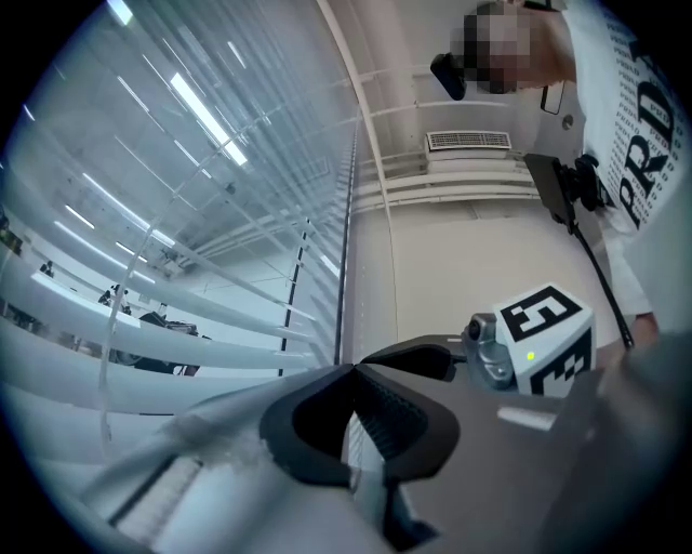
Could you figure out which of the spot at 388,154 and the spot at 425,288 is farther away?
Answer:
spot at 388,154
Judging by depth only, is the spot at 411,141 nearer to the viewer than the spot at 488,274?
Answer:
nope
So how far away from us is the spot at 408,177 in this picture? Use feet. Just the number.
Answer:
4.8
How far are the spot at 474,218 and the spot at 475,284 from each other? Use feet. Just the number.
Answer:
3.0
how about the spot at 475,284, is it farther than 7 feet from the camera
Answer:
nope
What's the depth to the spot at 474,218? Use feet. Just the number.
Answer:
5.5
